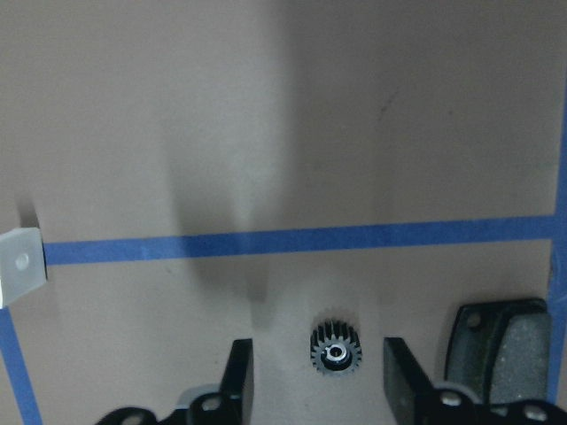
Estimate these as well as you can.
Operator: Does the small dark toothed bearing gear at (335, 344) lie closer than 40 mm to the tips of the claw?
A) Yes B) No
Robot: A)
